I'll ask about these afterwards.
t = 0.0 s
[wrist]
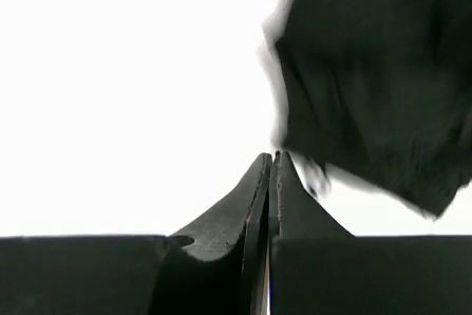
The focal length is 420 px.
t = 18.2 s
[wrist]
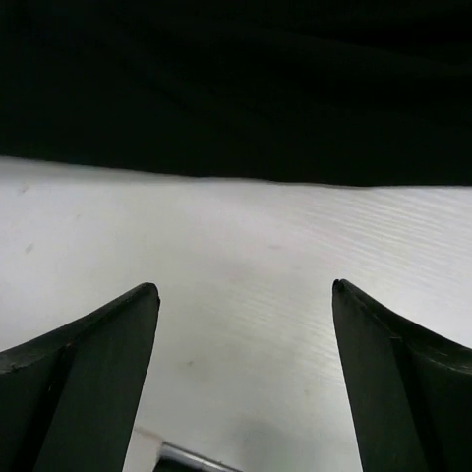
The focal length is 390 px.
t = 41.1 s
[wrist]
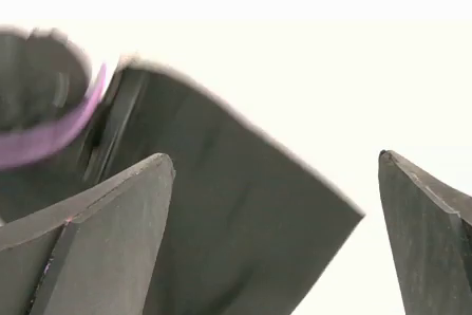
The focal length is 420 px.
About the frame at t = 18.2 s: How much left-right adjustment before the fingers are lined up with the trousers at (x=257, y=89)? 0.2 inches right
